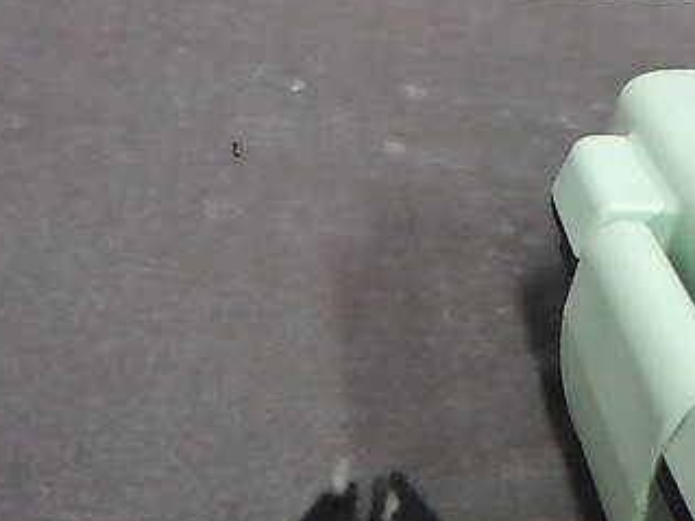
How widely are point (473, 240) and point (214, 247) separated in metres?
0.106

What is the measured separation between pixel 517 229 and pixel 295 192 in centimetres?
9.7

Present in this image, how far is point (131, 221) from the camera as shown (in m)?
0.399

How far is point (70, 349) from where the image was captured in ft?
1.082

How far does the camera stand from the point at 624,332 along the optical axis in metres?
0.242

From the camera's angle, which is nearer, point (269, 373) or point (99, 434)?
point (99, 434)

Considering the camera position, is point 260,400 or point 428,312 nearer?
point 260,400

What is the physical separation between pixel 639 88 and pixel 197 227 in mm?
179

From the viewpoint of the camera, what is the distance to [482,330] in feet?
1.161

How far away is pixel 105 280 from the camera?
364mm

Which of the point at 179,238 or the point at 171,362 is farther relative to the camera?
the point at 179,238

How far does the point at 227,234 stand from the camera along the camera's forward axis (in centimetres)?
39.6

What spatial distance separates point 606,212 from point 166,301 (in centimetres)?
16.1

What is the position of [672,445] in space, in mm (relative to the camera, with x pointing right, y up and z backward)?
(69, -40, -210)

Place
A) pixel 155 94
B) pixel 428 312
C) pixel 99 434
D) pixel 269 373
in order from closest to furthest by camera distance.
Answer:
pixel 99 434
pixel 269 373
pixel 428 312
pixel 155 94

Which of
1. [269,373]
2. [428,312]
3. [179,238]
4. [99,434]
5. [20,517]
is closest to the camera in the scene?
[20,517]

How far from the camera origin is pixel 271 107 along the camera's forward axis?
0.500 meters

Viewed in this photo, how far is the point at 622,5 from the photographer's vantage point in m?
0.685

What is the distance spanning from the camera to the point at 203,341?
0.338 m

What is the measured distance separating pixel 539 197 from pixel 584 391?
0.580 feet

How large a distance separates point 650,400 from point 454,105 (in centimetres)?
31.8

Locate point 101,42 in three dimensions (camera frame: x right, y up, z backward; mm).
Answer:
(-137, 122, -557)

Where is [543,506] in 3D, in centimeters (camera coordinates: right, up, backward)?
(5.7, -7.1, -28.4)
